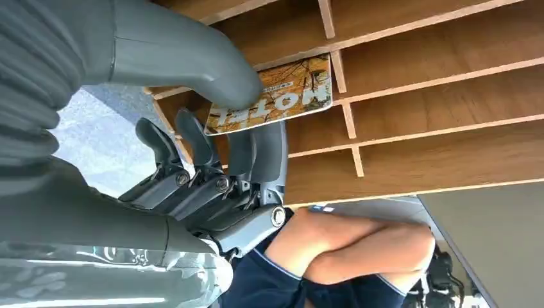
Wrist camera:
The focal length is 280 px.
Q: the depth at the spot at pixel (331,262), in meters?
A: Around 0.461 meters.
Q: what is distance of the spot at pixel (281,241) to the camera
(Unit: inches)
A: Around 18.0 inches.
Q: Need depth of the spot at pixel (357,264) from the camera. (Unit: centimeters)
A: Around 46.0 centimeters.
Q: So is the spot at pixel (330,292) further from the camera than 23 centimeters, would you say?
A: Yep.
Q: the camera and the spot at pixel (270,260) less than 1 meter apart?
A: Yep.
